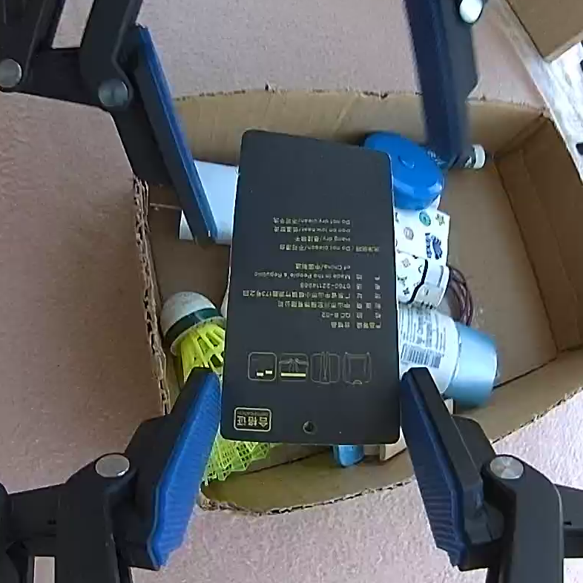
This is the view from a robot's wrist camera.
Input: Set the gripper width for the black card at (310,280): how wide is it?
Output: ~4.9 cm
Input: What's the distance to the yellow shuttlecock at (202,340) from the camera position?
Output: ~18.9 cm
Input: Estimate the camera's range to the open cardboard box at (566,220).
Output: ~28.3 cm
